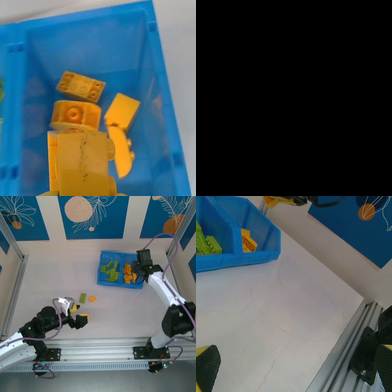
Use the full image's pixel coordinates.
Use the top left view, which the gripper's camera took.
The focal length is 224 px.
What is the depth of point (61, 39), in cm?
26.9
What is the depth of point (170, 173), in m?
0.195
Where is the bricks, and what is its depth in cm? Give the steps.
Position in the image: (81, 87)
Opposite edges: (60, 79), (101, 93)
Apparent size = sqrt((101 - 60)^2 + (93 - 79)^2) = 43 px
Real size ≈ 6.4 cm
Distance = focal length * real size / apparent size = 224 * 6.4 / 43 = 33.3 cm
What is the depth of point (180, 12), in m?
0.357
